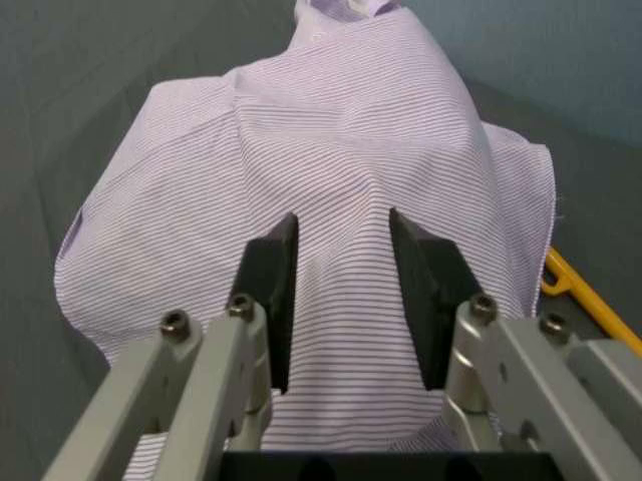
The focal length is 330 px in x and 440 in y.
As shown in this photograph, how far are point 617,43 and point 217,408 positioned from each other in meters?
0.448

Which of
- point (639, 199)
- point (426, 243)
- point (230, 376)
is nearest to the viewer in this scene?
point (230, 376)

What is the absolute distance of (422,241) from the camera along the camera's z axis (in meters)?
0.116

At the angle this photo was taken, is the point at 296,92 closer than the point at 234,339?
No

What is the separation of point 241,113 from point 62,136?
0.930ft

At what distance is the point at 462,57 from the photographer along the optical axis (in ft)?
1.347

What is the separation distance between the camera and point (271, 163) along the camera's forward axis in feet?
0.578

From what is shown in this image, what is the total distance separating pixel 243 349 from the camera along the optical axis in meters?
0.081

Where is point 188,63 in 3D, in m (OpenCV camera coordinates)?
(-0.172, -0.178, 0.429)

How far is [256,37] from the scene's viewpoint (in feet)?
1.539

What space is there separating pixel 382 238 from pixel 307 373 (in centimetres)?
5.7

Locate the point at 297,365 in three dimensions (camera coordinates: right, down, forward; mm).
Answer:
(-9, 41, 146)

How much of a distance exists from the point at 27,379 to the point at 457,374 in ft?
0.940

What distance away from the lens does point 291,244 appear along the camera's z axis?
12.1cm

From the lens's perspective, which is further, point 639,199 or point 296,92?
point 639,199

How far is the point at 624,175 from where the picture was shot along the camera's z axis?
330 millimetres

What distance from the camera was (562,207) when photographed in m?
0.297

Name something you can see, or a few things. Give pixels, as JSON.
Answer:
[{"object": "hanger", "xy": [564, 282]}, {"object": "shirt", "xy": [331, 150]}]
